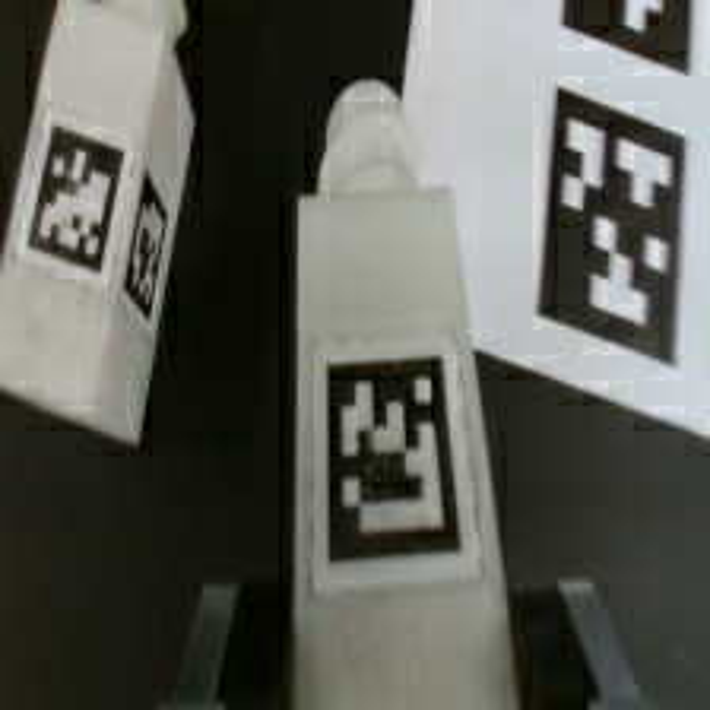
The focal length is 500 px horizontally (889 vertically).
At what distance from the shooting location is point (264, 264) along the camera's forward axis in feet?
0.54

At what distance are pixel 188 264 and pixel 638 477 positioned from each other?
0.15m

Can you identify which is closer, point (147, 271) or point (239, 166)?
point (147, 271)

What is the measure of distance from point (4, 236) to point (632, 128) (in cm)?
21.2

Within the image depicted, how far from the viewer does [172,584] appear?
5.89 inches

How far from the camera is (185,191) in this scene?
0.540ft

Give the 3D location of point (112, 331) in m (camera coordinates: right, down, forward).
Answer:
(-0.064, -0.003, 0.130)

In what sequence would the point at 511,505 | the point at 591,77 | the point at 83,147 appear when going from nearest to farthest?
the point at 83,147
the point at 511,505
the point at 591,77

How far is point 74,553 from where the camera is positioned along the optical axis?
0.489 feet

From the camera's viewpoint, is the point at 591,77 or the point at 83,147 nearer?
the point at 83,147

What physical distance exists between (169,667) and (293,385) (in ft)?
0.19

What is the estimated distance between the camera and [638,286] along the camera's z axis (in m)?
0.17

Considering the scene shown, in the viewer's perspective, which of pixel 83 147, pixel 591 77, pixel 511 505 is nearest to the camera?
pixel 83 147

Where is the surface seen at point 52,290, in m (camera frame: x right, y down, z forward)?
(-0.079, -0.009, 0.129)

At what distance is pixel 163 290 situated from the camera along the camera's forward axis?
15.8cm

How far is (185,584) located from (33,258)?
0.213 feet

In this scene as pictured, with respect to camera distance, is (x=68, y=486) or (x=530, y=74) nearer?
(x=68, y=486)

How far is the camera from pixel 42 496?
0.494 feet

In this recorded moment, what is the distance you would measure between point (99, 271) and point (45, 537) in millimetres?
54

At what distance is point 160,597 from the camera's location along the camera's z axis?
14.9cm

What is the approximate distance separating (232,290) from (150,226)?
0.03 m

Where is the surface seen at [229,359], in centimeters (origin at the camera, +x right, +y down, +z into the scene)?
(-4.1, 0.2, 15.9)

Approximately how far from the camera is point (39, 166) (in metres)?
0.13
